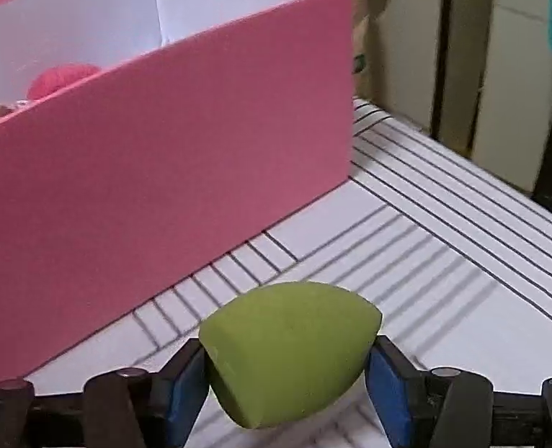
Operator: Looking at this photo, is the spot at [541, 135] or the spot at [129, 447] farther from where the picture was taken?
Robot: The spot at [541, 135]
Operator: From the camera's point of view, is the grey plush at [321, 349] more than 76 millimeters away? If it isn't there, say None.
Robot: None
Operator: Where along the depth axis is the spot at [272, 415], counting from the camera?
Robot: About 126 millimeters
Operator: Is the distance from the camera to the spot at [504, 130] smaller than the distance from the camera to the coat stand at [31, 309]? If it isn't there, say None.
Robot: None
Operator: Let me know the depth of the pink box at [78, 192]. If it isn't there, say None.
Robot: About 181 millimeters
